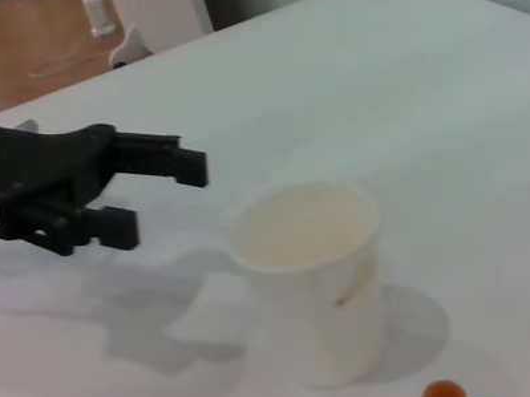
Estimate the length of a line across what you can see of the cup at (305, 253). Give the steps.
Physical size ~ 9.6 cm
Edges: (302, 184), (311, 381)
Size in the image = sqrt((311 - 302)**2 + (381 - 184)**2) = 197 px
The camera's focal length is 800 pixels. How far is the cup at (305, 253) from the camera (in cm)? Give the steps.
Distance from the camera = focal length * physical size / size in the image = 800 * 9.6 / 197 = 39.0 cm
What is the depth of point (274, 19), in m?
0.878
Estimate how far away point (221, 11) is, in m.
1.956
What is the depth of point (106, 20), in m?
2.662
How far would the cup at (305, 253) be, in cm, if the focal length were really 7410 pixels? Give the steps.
Distance from the camera = focal length * physical size / size in the image = 7410 * 9.6 / 197 = 361.1 cm
